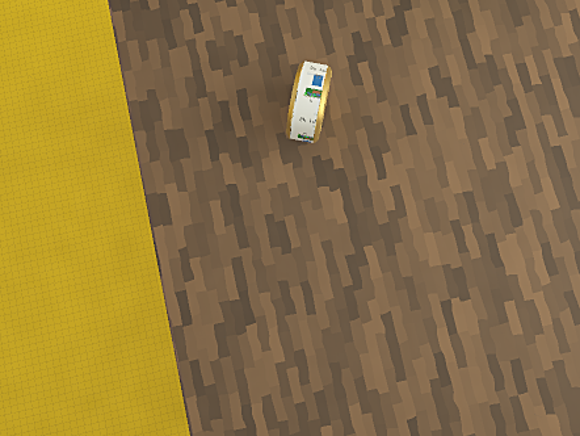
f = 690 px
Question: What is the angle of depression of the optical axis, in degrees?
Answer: 83

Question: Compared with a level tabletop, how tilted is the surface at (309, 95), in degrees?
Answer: 6

